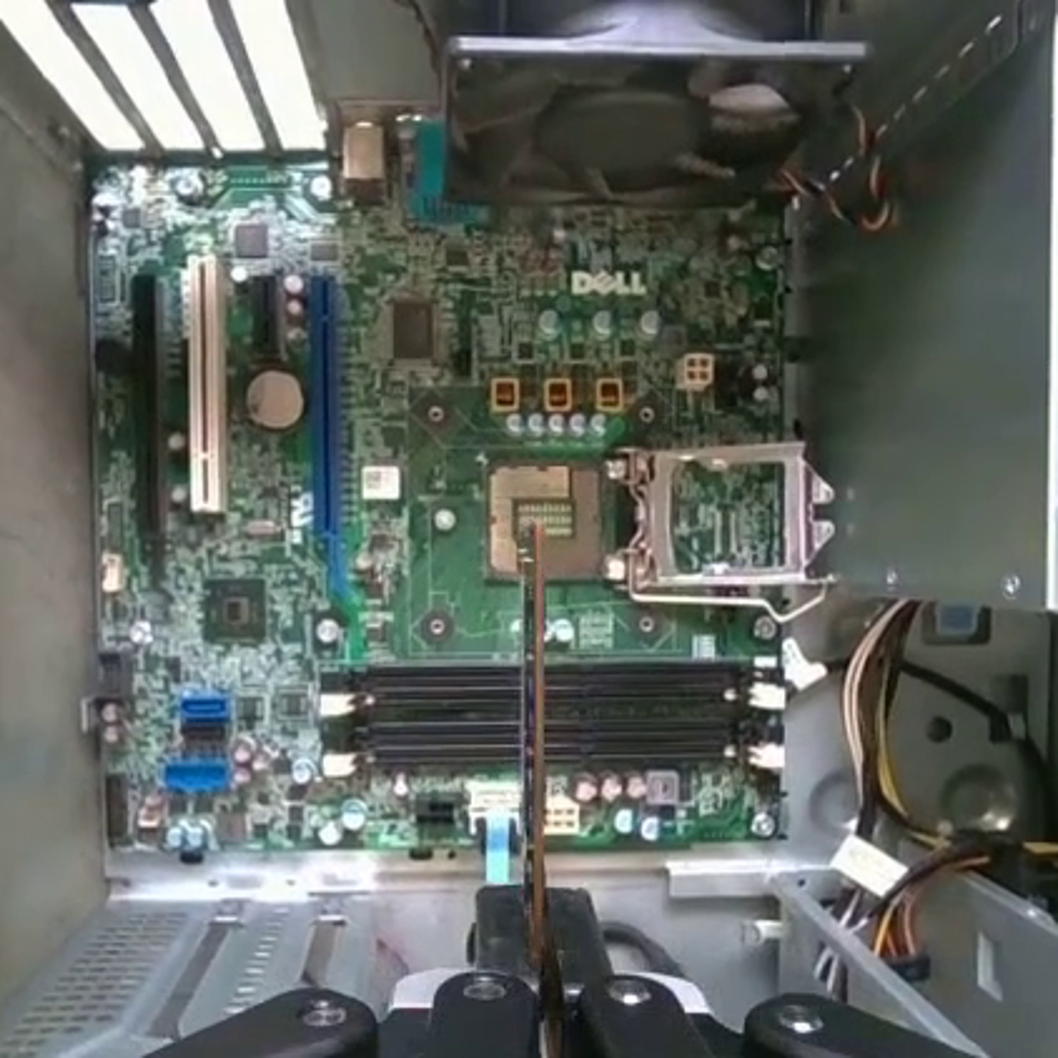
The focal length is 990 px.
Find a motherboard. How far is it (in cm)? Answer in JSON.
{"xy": [367, 377], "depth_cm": 35.2}
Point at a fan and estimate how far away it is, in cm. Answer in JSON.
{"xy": [582, 101], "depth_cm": 23.3}
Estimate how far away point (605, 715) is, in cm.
35.5
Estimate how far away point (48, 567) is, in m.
0.318
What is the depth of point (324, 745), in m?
0.342
